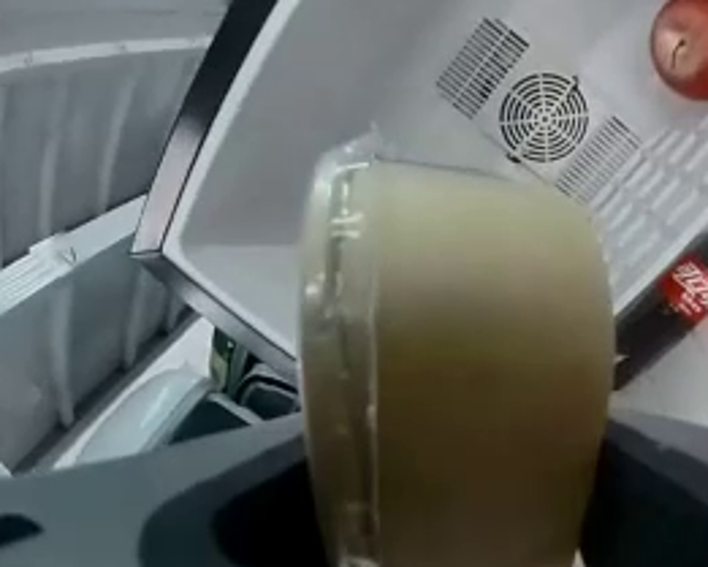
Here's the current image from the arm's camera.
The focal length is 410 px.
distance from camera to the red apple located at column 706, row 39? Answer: 6.2 in
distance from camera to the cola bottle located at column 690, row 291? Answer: 11.5 in
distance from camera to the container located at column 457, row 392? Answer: 3.1 in
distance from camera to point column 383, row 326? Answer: 3.0 in
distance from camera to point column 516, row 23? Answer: 11.4 in
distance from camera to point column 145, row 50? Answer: 34.8 in
